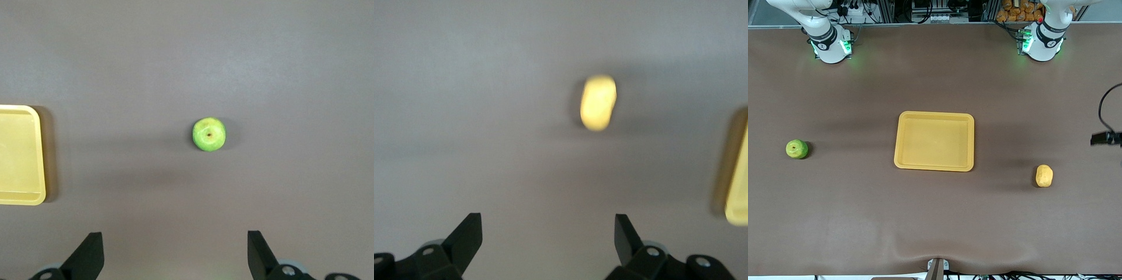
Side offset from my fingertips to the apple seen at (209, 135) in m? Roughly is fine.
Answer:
0.06 m right.
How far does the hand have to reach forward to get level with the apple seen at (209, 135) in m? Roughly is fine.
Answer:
0.41 m.
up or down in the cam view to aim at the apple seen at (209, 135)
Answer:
Up.
